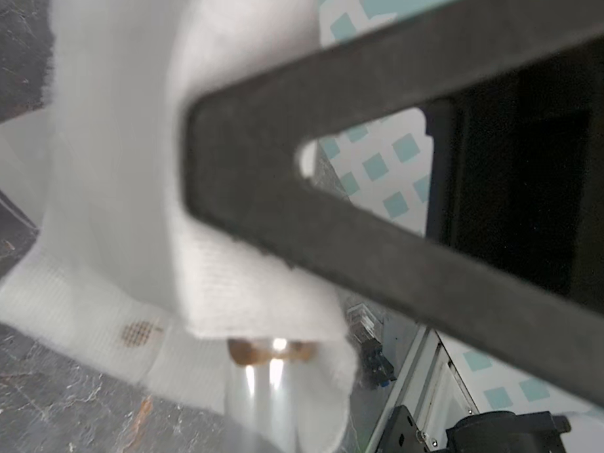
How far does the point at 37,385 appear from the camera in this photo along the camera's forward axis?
19.9 cm

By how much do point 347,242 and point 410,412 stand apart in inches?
19.01

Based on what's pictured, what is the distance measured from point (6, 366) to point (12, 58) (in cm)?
18.6

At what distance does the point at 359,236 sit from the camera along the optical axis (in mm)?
66

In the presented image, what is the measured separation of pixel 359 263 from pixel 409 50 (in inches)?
1.11

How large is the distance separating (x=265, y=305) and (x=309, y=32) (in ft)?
0.137

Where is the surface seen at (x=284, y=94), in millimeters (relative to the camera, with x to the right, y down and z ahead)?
(-3, -17, 63)

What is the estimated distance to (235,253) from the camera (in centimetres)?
7.2

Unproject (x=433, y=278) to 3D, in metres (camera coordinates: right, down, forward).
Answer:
(0.019, 0.007, 0.066)

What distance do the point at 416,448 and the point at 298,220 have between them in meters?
0.449

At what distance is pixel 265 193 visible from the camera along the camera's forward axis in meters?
0.065

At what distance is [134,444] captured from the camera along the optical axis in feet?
0.741

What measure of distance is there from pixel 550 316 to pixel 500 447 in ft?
1.049

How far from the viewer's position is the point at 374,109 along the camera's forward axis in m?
0.064

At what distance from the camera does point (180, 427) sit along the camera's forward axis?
9.94 inches

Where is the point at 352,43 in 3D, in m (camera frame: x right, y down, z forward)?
(0.007, -0.023, 0.062)

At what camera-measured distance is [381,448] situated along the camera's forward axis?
0.404 m

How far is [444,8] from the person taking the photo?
62mm
